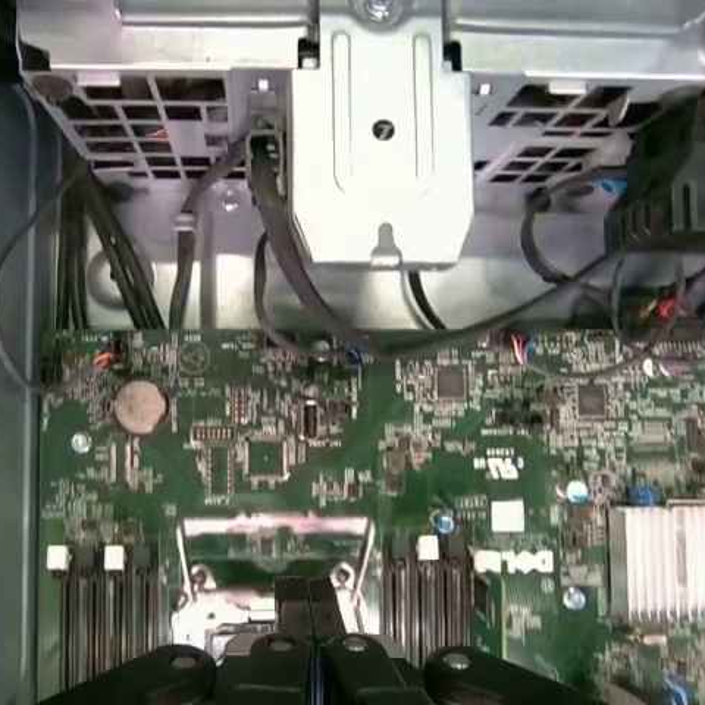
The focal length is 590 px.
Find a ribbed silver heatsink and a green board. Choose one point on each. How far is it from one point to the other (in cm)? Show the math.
Ribbed silver heatsink: at (674, 569), depth ≈ 22.2 cm
Green board: at (266, 463), depth ≈ 23.0 cm
Difference in the image plane ≈ 16.3 cm
Depth difference = 23.0 - 22.2 = 0.8 cm
Distance = √(difference in the image plane² + depth difference²) = √(16.3² + 0.8²) = 16.3 cm
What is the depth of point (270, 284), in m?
0.25
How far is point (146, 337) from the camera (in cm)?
23.1
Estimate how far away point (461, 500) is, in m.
0.23
